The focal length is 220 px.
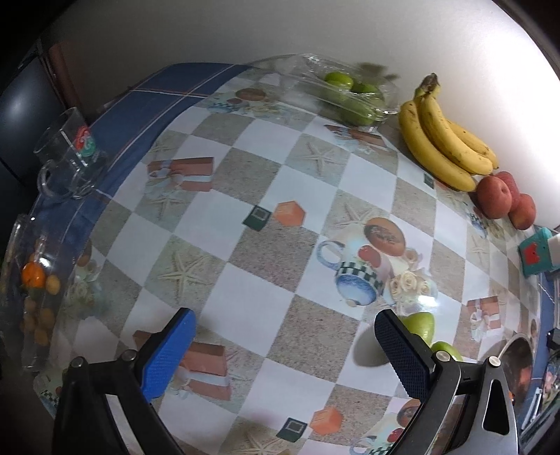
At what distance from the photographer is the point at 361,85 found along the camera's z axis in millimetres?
276

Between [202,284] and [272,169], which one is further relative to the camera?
[272,169]

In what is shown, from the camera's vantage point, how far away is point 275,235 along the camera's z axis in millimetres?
202

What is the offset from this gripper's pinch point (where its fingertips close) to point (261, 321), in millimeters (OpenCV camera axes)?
(-19, 29, 44)

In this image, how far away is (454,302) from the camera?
19.0 centimetres

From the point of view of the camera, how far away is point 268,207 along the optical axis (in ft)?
0.694

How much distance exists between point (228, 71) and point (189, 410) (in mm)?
537

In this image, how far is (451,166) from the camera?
0.228 m

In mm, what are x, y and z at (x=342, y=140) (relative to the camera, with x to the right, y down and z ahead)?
(77, -140, 254)

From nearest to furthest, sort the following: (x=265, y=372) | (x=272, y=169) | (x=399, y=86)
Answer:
1. (x=265, y=372)
2. (x=272, y=169)
3. (x=399, y=86)

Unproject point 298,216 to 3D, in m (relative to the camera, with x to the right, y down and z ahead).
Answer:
(0.014, -0.029, 0.210)

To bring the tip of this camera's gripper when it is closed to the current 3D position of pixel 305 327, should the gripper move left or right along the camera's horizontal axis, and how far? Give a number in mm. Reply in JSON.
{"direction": "right", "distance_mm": 19}

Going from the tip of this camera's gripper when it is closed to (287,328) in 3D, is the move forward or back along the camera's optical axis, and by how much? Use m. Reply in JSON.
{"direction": "forward", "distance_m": 0.043}

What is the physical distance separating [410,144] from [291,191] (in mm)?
198

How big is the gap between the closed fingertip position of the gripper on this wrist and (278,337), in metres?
0.058

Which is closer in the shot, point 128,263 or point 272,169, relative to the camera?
point 128,263

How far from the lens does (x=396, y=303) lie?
187mm

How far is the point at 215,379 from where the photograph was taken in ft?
0.498

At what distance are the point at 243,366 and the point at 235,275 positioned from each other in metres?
0.081

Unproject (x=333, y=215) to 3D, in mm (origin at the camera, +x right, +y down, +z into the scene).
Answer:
(51, -31, 214)

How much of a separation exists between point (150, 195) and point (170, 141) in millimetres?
85

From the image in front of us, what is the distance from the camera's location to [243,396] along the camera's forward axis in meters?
0.148

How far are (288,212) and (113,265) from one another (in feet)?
0.648

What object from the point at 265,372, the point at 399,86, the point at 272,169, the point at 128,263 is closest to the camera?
the point at 265,372

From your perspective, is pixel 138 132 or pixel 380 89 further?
pixel 380 89

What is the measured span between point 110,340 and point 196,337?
0.335 ft

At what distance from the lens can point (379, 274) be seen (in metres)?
0.196
